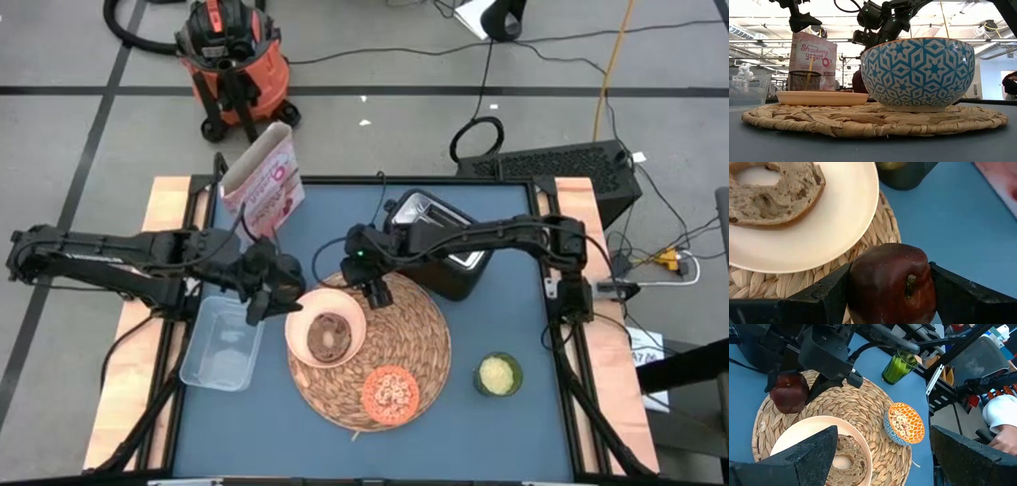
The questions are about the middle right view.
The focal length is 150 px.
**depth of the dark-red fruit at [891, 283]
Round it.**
I'd estimate 0.07 meters.

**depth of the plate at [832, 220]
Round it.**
I'd estimate 0.16 meters.

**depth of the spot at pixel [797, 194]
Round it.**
I'd estimate 0.14 meters.

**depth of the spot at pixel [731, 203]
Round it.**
I'd estimate 0.12 meters.

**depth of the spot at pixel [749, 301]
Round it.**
I'd estimate 0.04 meters.

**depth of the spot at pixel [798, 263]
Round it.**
I'd estimate 0.14 meters.

